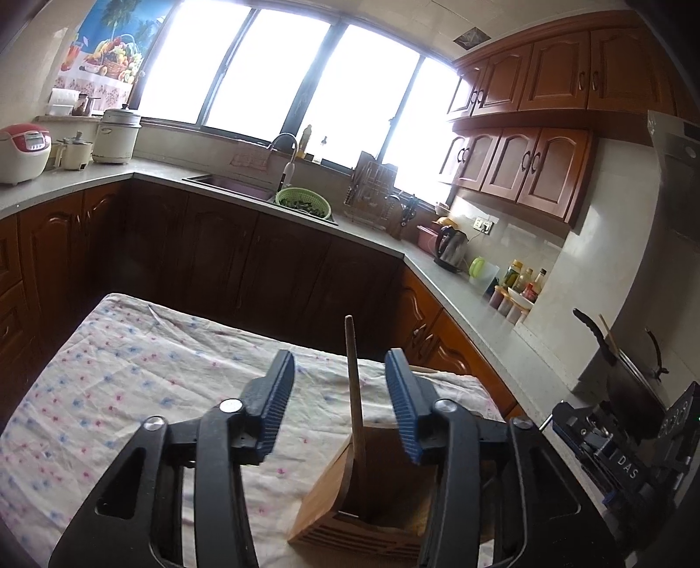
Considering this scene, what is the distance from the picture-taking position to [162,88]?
1.32 m

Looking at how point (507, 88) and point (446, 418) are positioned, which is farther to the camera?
point (507, 88)

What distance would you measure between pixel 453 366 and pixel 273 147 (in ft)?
5.18

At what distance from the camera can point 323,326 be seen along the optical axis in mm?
1437

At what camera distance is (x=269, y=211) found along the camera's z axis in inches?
45.23

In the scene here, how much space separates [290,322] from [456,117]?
1632 millimetres

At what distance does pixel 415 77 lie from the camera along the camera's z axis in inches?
60.10

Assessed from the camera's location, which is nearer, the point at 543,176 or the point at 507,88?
the point at 543,176

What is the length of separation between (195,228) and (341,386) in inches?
42.79

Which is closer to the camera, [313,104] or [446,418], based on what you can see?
[446,418]

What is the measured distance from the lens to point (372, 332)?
1.39 metres

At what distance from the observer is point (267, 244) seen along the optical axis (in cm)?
121.8

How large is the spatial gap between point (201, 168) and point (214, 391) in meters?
1.68

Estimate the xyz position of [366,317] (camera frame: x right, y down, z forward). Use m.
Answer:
(0.157, 0.165, 1.426)

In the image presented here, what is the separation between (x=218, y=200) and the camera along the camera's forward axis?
1.09m

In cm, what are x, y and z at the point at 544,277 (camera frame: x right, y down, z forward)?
(96.0, -4.2, 98.1)

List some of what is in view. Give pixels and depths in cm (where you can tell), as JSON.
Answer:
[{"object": "wooden holder", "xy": [372, 493]}, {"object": "cloth-covered bench", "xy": [131, 384], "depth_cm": 24.5}, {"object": "stick", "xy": [355, 393], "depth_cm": 14.3}]

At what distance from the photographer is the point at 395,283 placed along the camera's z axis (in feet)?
4.29
